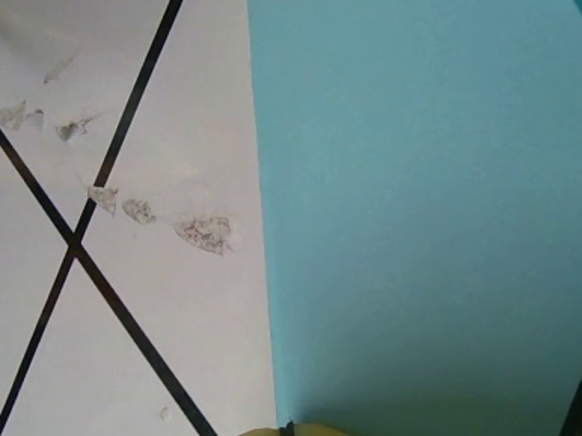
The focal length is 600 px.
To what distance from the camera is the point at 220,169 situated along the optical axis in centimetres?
11.0

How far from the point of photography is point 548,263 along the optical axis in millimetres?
71

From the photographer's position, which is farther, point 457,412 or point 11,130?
point 11,130

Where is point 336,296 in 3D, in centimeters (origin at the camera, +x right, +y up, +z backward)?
(0.7, -1.2, -9.0)

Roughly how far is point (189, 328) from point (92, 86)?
6.3 centimetres

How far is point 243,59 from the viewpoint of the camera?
4.23 inches

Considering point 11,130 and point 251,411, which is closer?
point 251,411

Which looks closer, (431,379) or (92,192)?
(431,379)

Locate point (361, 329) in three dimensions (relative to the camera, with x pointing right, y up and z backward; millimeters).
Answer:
(10, -16, -87)

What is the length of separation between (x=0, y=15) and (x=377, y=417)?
153 millimetres

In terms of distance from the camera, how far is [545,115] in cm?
7.1

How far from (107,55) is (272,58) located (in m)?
0.05

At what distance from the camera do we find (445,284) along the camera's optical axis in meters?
0.08

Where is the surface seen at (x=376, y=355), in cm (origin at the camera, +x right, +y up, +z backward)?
(1.2, -2.0, -8.5)

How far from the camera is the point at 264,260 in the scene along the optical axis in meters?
0.10

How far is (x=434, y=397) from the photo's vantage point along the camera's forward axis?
0.08 meters

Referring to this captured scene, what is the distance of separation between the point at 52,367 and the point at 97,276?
31 millimetres

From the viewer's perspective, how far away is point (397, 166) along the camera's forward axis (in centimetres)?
8.3

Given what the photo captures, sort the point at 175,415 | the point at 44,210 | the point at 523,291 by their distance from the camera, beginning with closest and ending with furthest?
the point at 523,291 → the point at 175,415 → the point at 44,210

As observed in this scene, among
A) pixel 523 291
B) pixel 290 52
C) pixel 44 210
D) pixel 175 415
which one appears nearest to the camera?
pixel 523 291

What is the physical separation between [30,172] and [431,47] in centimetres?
11.6

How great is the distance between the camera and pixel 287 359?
0.315 ft
